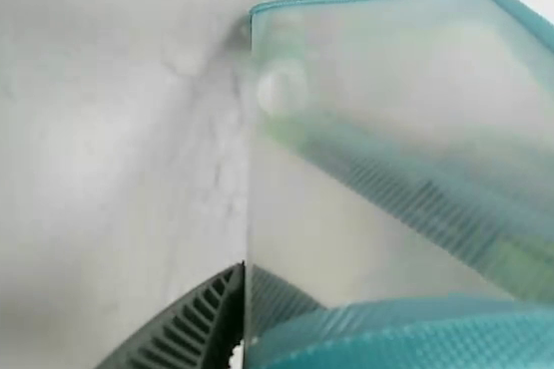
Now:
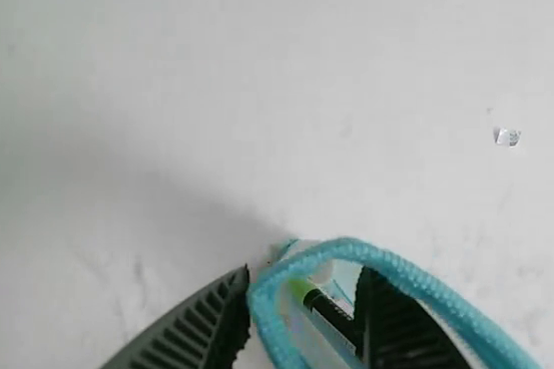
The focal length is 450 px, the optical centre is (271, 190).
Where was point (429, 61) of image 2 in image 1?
out of view
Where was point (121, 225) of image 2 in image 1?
[192, 20]
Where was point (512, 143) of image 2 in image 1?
out of view
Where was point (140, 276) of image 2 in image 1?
[214, 88]
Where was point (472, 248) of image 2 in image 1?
out of view
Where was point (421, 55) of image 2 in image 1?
out of view
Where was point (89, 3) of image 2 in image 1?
out of view
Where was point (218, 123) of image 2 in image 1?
out of view
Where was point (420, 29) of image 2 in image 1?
out of view
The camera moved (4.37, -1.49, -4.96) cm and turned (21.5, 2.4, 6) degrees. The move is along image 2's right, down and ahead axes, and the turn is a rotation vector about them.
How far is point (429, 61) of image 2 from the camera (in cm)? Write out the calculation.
Same point in image 1: out of view, so can't triangulate
Depth ≈ 33.1 cm
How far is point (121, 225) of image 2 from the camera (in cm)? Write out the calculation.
Same point in image 1: (192, 20)
Lens distortion: small
Corrected for the turn = (192, 20) rotated by (-21.5, -2.4, -6) degrees = (170, 205)
Parallax in x = 170 − 121 = 49 px
Pixels from centre = 170 − 271 = -101 px
Depth = (focal length × move right − pixels from centre × move ahead) ÷ parallax = (450 × 4.37 − (-101) × (-4.96)) ÷ 49 = (1966.5 − 500.96) ÷ 49 = 1465.54 ÷ 49 = 29.9 cm
